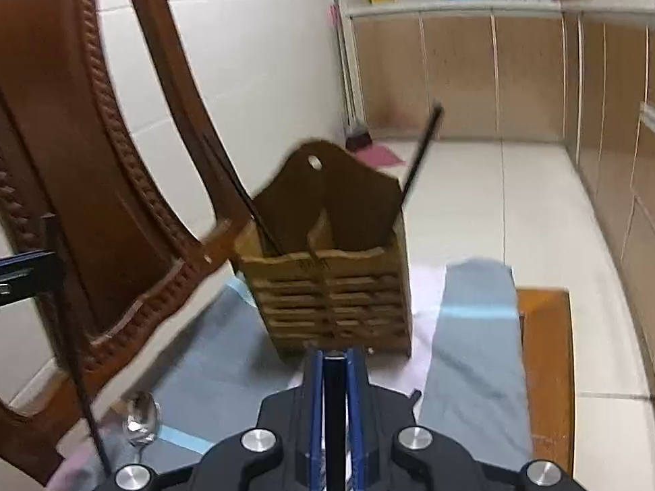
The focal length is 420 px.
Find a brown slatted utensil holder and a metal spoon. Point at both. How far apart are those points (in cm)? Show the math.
Brown slatted utensil holder: pixel (336, 289), depth ~ 35.3 cm
Metal spoon: pixel (141, 411), depth ~ 35.9 cm
Offset across the image ~ 23.1 cm
Depth offset = 35.9 - 35.3 = 0.6 cm
Total distance = sqrt(offset across the image**2 + depth offset**2) = sqrt(23.1**2 + 0.6**2) = 23.1 cm
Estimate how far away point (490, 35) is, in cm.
180.4
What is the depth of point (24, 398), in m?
0.589
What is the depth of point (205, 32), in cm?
101.0
